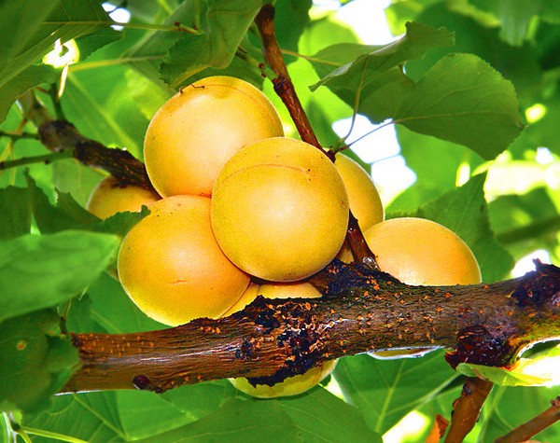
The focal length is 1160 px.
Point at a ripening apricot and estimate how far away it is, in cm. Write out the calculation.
Location: (279, 210)
Opposite edges: (270, 139), (290, 281)
Apparent span = √((290 - 270)² + (281 - 139)²) = 143 px
True span ≈ 4.2 cm
Depth = focal length · true span / apparent span = 1160 · 4.2 / 143 = 34.1 cm
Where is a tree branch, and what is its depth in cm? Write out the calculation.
Location: (301, 118)
Opposite edges: (259, 12), (376, 268)
Apparent span = √((376 - 259)² + (268 - 12)²) = 281 px
True span ≈ 9.2 cm
Depth = focal length · true span / apparent span = 1160 · 9.2 / 281 = 38.0 cm
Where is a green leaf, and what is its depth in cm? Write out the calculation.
Location: (384, 55)
Opposite edges: (311, 87), (449, 33)
Apparent span = √((449 - 311)² + (87 - 33)²) = 148 px
True span ≈ 4.9 cm
Depth = focal length · true span / apparent span = 1160 · 4.9 / 148 = 38.4 cm
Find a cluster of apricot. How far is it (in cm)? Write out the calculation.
Location: (253, 216)
Opposite edges: (102, 183), (477, 269)
Apparent span = √((477 - 102)² + (269 - 183)²) = 385 px
True span ≈ 12.0 cm
Depth = focal length · true span / apparent span = 1160 · 12.0 / 385 = 36.2 cm
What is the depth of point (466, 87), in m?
0.399
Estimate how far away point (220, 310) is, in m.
0.366
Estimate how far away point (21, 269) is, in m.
0.275
